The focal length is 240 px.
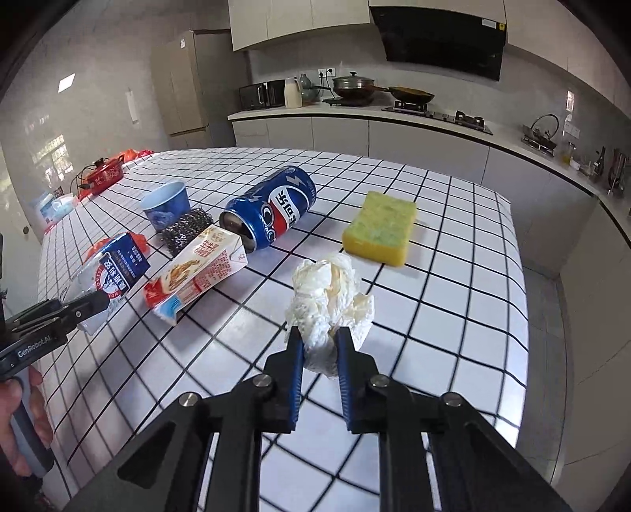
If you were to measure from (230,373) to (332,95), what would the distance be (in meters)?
2.258

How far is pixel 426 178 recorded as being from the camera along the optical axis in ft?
1.205

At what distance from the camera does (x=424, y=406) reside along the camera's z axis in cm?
6.5

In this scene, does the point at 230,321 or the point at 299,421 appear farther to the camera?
the point at 230,321

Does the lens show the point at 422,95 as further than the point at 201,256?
Yes

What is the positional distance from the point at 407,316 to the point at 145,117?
2.965 m

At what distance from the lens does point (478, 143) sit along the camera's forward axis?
1002 millimetres

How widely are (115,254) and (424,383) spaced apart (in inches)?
11.47

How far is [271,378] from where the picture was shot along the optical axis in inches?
3.01

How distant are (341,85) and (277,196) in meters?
1.727

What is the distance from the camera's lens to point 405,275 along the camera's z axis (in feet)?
0.712

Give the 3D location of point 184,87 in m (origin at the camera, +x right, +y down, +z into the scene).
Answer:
(-1.186, -1.647, 1.438)

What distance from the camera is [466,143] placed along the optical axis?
1047 millimetres

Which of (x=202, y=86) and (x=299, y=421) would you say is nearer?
(x=299, y=421)

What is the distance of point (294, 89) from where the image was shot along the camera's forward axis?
54.93 inches

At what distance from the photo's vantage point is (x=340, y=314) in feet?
0.402

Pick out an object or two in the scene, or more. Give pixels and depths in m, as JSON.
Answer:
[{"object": "steel scourer", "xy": [185, 232], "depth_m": 0.241}, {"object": "blue soda can", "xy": [270, 210], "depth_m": 0.228}, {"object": "crumpled white paper wad", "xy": [329, 295], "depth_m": 0.126}, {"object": "yellow sponge", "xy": [381, 227], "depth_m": 0.235}, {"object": "stove", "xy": [433, 114], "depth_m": 1.216}]

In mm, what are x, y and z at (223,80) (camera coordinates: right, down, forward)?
(-878, -1771, 1596)
